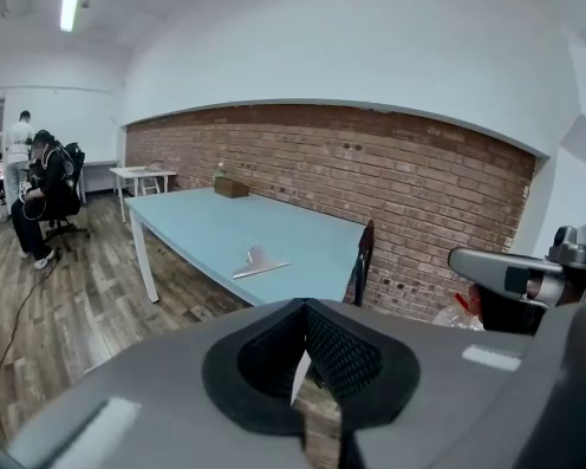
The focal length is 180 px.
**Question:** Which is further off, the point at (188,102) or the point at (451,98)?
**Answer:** The point at (188,102).

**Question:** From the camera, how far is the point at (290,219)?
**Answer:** 930 millimetres.

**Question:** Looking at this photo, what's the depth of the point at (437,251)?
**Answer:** 842 millimetres.

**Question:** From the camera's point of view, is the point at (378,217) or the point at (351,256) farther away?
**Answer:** The point at (378,217).

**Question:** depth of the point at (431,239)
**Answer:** 842 millimetres.

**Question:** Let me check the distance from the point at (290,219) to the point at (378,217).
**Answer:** 509 millimetres.

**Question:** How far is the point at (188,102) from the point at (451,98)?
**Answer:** 1949 millimetres.

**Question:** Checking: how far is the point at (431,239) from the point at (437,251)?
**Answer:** 83 millimetres.

